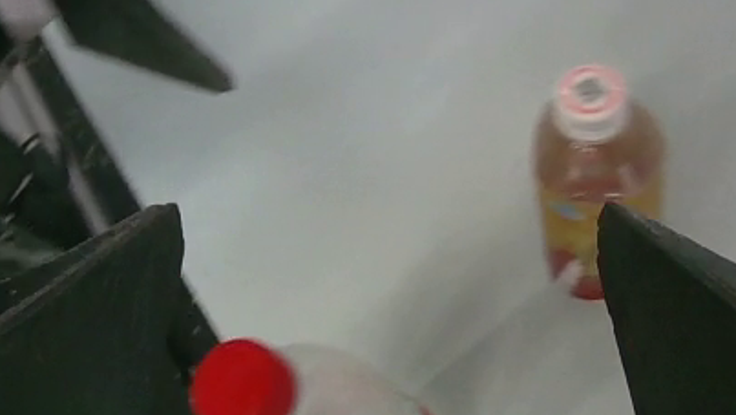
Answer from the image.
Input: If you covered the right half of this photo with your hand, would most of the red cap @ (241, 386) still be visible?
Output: Yes
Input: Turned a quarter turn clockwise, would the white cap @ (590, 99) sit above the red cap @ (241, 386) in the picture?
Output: No
